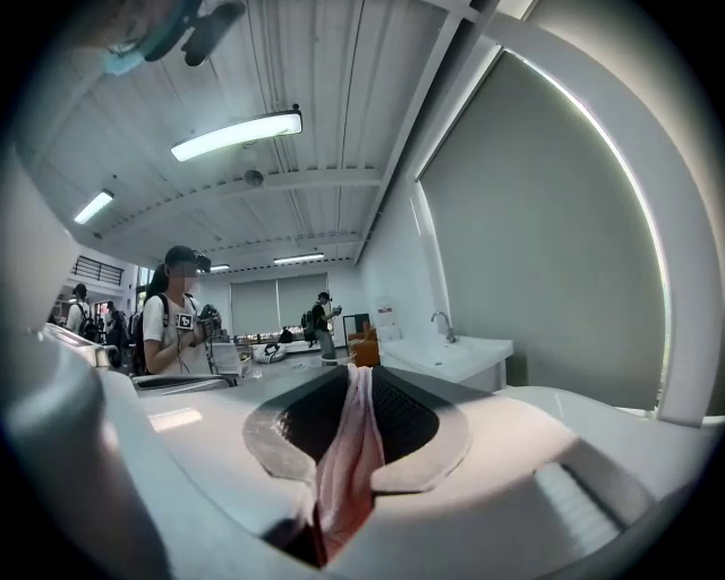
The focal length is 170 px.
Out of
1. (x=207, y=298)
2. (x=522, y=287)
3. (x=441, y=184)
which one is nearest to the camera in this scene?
(x=522, y=287)

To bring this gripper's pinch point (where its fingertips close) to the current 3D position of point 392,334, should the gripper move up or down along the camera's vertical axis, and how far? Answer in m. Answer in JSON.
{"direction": "down", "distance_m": 0.719}

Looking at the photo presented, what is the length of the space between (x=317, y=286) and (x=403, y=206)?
3608mm

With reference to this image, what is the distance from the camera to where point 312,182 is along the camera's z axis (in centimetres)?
180.5

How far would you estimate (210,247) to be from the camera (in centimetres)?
299.5

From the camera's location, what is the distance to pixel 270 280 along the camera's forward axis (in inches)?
181.43

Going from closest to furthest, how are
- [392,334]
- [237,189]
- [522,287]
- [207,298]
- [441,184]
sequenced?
[522,287] < [441,184] < [237,189] < [392,334] < [207,298]

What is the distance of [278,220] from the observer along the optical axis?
2.73m

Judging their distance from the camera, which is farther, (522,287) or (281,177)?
(281,177)

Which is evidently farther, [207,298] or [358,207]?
[207,298]

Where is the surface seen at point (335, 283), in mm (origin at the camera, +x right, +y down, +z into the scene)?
(-795, 58, 4827)

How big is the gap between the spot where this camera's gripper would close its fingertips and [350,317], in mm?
4882

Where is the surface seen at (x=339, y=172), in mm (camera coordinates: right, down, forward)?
(-299, -1333, 1872)

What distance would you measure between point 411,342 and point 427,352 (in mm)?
389

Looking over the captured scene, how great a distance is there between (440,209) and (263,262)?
433.9 centimetres

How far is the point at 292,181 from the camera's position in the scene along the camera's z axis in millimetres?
1751

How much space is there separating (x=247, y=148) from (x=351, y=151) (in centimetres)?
112.0

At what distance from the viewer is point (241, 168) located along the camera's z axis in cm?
149.8

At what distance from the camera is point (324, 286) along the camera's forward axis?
16.271 feet

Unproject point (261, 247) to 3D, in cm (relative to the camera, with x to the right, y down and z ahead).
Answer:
(-226.6, -75.5, 340.7)

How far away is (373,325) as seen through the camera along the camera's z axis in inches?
178.26

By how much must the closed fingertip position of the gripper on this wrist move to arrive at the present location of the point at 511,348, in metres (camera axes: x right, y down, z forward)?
(0.853, 0.329, 0.653)

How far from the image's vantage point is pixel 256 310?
443.9 cm

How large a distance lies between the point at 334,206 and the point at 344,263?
2360 millimetres

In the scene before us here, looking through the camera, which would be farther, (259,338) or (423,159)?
(259,338)

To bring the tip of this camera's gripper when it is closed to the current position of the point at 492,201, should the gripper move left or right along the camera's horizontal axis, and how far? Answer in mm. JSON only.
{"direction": "right", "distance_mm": 872}

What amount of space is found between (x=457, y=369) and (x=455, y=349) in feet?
1.18
